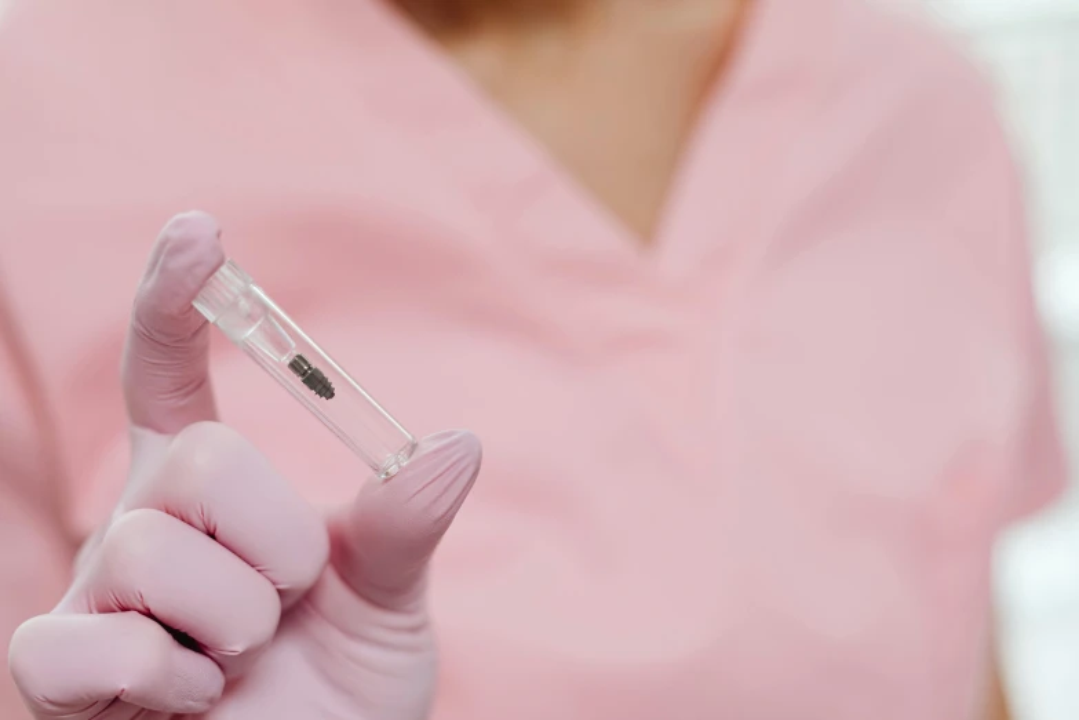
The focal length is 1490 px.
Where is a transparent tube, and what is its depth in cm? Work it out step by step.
Pixel: (303, 368)
Edge pixels: (210, 277), (403, 465)
Size in pixels = √((403 − 210)² + (465 − 277)²) = 269 px
Actual size ≈ 5.0 cm
Depth = focal length × actual size ÷ size in pixels = 1490 × 5.0 ÷ 269 = 27.7 cm
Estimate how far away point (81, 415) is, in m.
0.34
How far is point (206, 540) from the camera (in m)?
0.27
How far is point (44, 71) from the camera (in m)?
0.35
